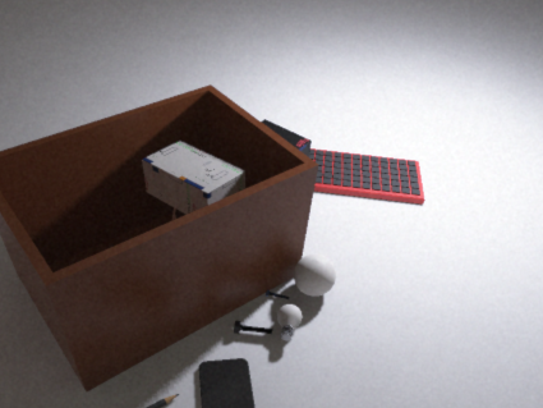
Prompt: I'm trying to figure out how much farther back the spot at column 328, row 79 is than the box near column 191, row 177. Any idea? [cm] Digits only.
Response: 66.7

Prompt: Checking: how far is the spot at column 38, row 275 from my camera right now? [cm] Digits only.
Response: 51.5

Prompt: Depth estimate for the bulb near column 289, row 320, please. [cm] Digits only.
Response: 72.7

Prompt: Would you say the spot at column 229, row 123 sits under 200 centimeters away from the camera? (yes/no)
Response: yes

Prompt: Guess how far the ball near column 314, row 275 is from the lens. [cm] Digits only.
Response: 76.3

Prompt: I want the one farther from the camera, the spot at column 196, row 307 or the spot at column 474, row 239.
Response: spot at column 474, row 239

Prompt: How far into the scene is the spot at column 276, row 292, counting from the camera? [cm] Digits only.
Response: 80.6

